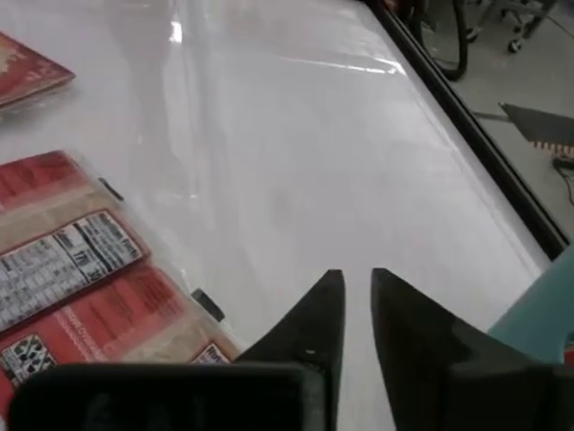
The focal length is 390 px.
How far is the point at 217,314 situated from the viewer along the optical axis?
0.721 feet

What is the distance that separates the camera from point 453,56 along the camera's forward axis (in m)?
2.771

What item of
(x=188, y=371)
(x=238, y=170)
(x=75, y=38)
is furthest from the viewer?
(x=75, y=38)

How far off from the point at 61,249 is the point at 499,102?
9.363 ft

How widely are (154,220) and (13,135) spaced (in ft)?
0.366

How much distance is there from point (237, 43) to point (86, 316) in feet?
1.104

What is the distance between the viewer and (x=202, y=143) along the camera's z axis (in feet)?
1.033

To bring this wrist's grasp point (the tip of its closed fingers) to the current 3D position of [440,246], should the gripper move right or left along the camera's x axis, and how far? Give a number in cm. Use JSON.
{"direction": "right", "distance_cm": 10.8}

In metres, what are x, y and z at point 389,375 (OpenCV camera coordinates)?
(0.023, 0.036, 0.085)

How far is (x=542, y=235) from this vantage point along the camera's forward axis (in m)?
0.346

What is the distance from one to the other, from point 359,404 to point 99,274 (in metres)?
0.158

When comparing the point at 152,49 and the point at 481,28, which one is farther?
the point at 481,28

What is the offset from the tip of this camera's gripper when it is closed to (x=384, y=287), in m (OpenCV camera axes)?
(0.004, -0.003, -0.018)

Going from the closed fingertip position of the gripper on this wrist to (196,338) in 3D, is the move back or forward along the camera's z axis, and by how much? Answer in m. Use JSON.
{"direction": "forward", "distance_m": 0.096}

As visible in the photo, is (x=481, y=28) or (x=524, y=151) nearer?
(x=524, y=151)

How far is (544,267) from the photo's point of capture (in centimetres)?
32.8

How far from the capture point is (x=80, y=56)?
342 mm

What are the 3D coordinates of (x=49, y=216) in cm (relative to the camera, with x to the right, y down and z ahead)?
(-13.2, 0.0, 22.6)

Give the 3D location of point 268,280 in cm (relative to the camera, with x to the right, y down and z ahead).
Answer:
(-1.1, 4.2, 24.9)

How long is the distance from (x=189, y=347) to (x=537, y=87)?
3487 millimetres

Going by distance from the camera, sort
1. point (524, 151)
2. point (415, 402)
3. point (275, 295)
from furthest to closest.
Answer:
point (524, 151)
point (275, 295)
point (415, 402)

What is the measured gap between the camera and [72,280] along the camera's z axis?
20.6 cm

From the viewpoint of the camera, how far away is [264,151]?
1.076 ft

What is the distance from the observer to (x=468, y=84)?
254.0 cm

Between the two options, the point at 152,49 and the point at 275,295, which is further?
the point at 152,49

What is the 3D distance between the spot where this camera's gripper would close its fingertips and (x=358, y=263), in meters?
0.173

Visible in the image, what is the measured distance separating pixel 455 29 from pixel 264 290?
11.645ft
